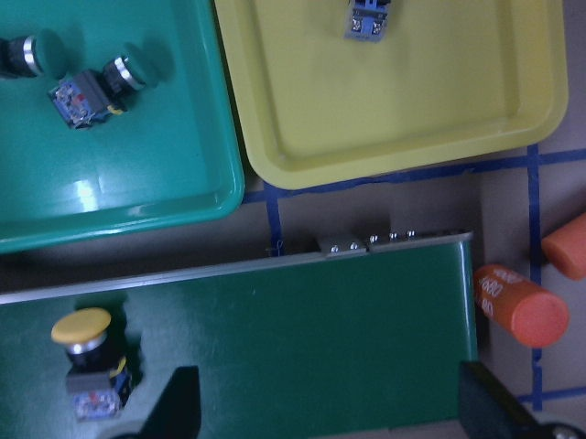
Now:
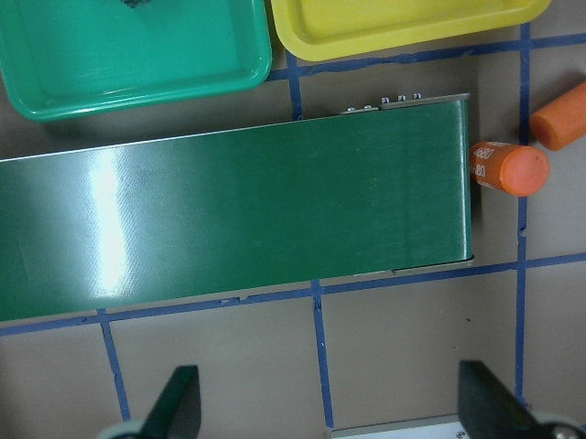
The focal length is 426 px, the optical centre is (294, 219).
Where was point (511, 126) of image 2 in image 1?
[520, 247]
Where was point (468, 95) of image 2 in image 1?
[471, 235]
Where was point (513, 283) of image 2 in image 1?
hidden
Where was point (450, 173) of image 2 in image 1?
[453, 322]
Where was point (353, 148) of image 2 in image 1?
[338, 297]
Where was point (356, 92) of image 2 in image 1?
[343, 215]
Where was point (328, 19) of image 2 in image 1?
[309, 138]
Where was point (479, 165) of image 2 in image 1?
[486, 301]
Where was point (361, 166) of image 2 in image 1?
[347, 317]
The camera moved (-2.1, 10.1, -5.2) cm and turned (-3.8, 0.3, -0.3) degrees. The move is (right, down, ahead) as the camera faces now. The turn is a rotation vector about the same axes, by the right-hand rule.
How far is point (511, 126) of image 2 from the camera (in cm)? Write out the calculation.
In image 1: (520, 247)
Lens distortion: small
Without the rotation = (520, 247) rotated by (3.8, -0.3, 0.3) degrees = (517, 220)
Disparity in y = 220 − 126 = 94 px
Pixels from centre = 220 − 219 = 1 px
Depth = (focal length × move down − pixels from centre × move ahead) ÷ disparity = (426 × 10.1 − 1 × (-5.2)) ÷ 94 = (4302.6 − (-5.2)) ÷ 94 = 4307.8 ÷ 94 = 45.8 cm
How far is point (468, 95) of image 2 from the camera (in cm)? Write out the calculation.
In image 1: (471, 235)
Lens distortion: small
Without the rotation = (471, 235) rotated by (3.8, -0.3, 0.3) degrees = (468, 208)
Disparity in y = 208 − 95 = 113 px
Pixels from centre = 208 − 219 = -11 px
Depth = (focal length × move down − pixels from centre × move ahead) ÷ disparity = (426 × 10.1 − (-11) × (-5.2)) ÷ 113 = (4302.6 − 57.2) ÷ 113 = 4245.4 ÷ 113 = 37.6 cm
